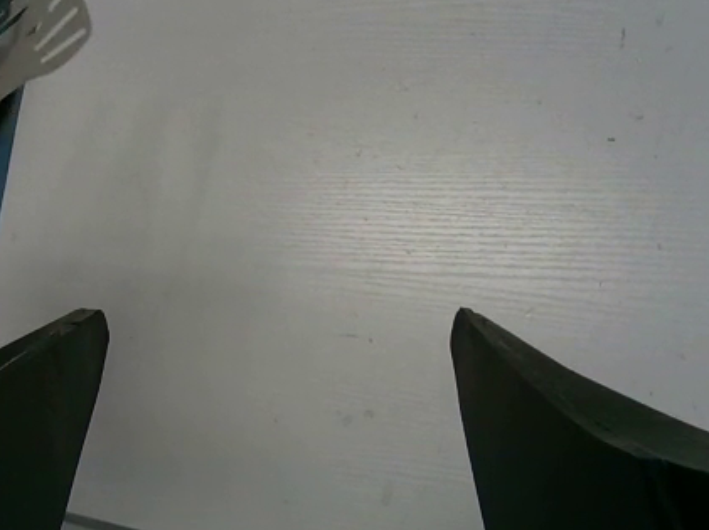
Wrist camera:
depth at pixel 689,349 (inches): 16
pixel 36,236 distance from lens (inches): 21
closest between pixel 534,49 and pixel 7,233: pixel 534,49
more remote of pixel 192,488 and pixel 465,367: pixel 192,488
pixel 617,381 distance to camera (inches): 16
